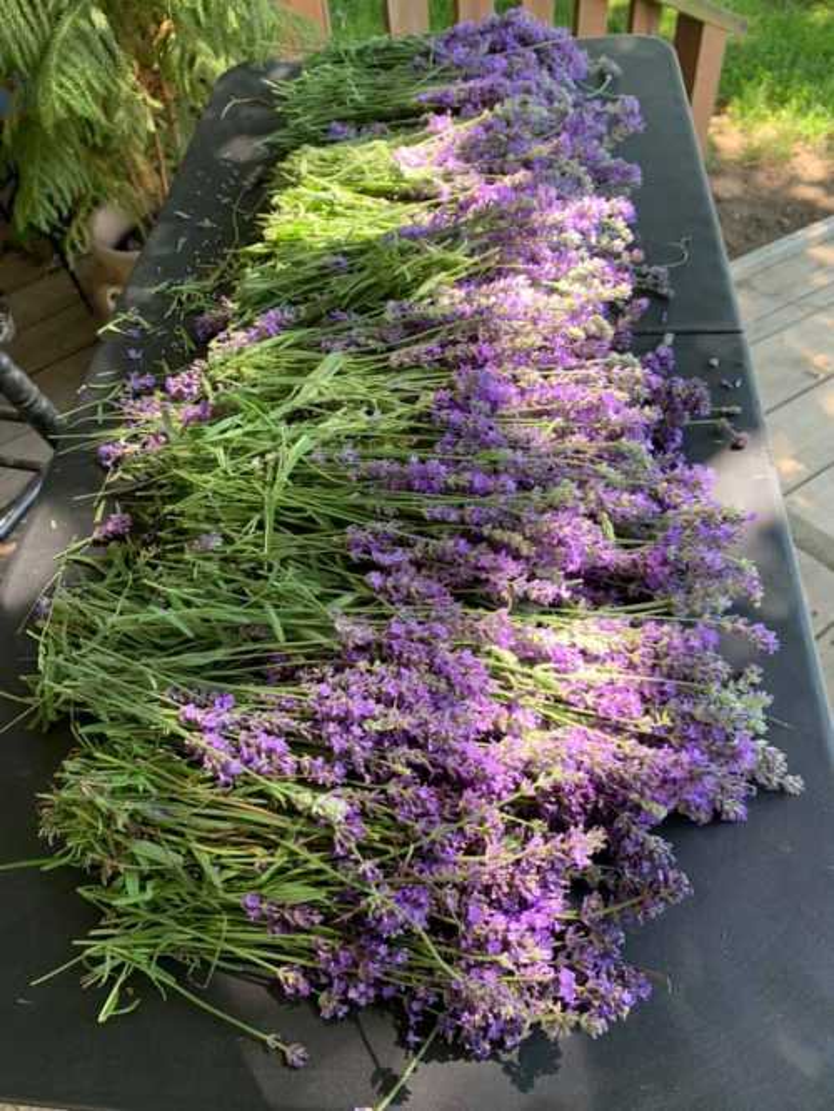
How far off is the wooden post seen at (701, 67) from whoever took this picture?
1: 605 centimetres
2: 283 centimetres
2
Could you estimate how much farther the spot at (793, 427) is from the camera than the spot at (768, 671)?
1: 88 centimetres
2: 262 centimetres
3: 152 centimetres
1
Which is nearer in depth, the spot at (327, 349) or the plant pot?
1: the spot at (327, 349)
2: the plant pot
1
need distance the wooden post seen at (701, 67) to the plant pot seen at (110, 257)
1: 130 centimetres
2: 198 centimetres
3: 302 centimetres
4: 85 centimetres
1
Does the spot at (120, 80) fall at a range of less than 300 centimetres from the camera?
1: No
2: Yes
2
